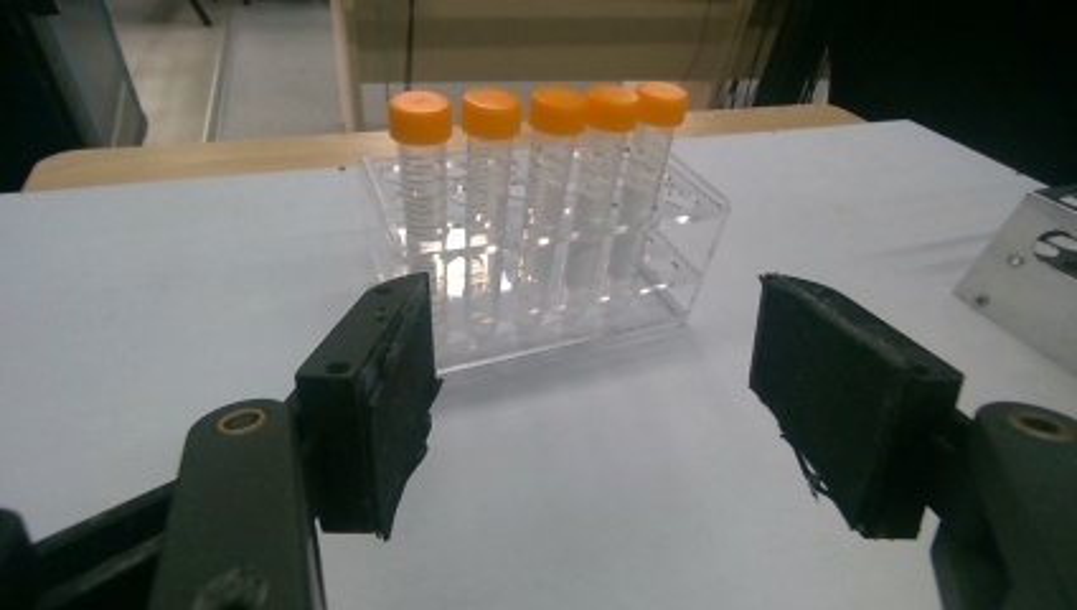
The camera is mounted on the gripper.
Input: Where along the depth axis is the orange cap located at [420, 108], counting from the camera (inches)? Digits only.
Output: 7.2
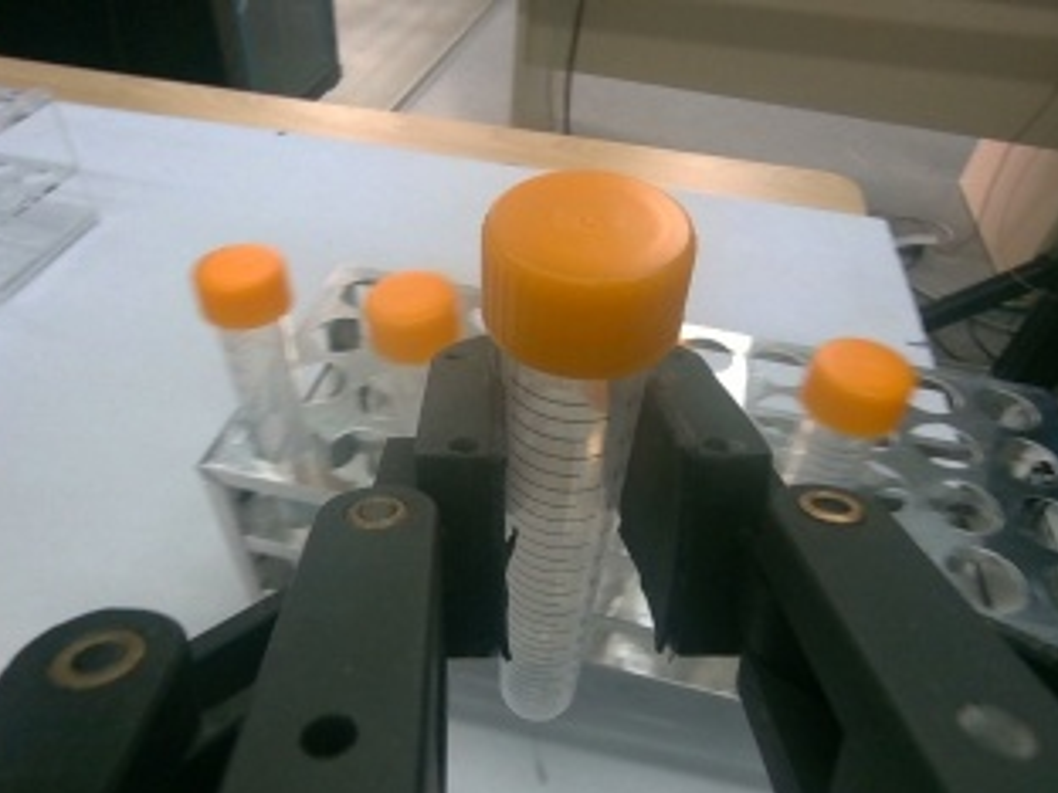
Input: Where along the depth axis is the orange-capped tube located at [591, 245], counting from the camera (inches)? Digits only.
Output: 2.5
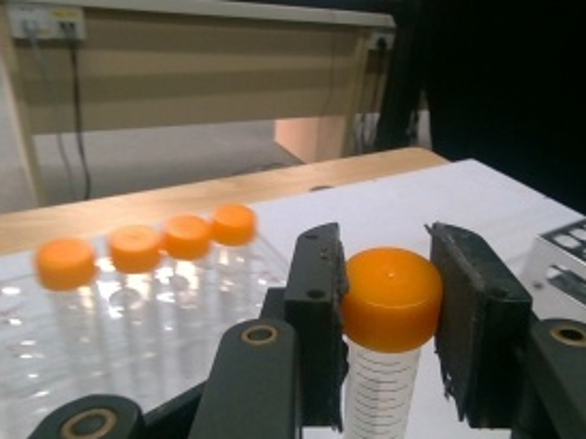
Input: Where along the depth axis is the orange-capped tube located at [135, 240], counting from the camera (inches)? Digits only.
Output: 7.4
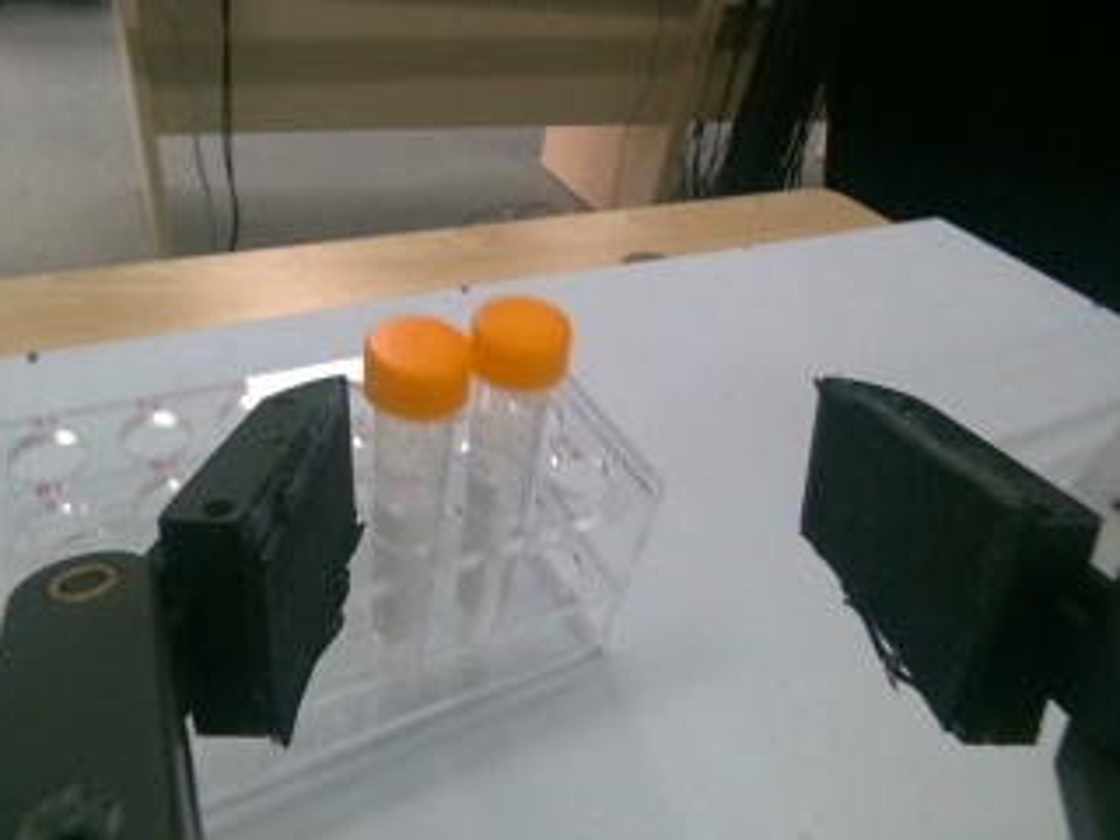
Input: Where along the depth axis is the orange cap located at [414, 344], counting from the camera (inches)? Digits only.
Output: 5.7
